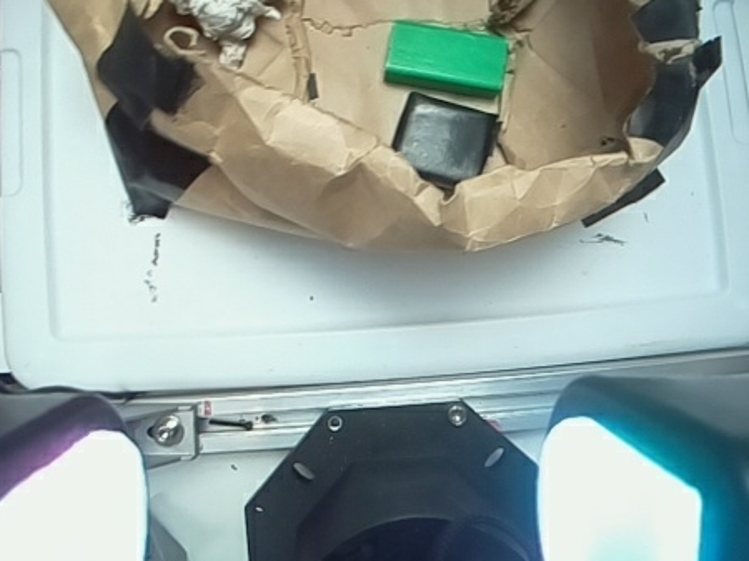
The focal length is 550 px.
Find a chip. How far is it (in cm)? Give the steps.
Position in the image: (448, 57)
Opposite edges: (388, 50), (506, 69)
Size in pixels = sqrt((506 - 388)^2 + (69 - 50)^2) = 120 px
Real size: about 6.2 cm
Distance from the camera = focal length * real size / size in pixels = 550 * 6.2 / 120 = 28.4 cm
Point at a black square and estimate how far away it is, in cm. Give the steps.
Position in the image: (445, 137)
Opposite edges: (396, 129), (486, 159)
Size in pixels = sqrt((486 - 396)^2 + (159 - 129)^2) = 95 px
Real size: about 4.8 cm
Distance from the camera = focal length * real size / size in pixels = 550 * 4.8 / 95 = 27.8 cm
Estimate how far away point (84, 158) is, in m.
0.290
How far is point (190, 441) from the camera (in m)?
0.273
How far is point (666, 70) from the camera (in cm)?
17.9
